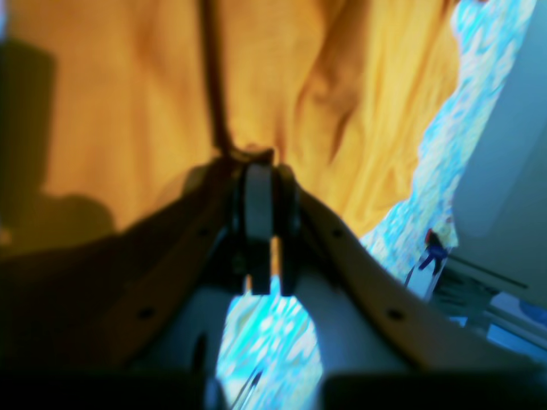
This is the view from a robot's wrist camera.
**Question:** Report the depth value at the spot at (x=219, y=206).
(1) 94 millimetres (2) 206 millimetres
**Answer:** 1

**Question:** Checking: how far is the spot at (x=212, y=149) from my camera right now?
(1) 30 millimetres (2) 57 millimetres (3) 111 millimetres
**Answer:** 3

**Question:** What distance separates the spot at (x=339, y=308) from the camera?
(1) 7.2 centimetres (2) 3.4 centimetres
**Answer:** 1

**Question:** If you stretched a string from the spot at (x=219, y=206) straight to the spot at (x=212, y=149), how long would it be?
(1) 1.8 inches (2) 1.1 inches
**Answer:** 2

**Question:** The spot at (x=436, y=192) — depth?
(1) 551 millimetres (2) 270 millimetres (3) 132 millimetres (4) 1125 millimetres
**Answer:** 1

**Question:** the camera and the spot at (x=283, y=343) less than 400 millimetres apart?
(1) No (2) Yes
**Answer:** 2

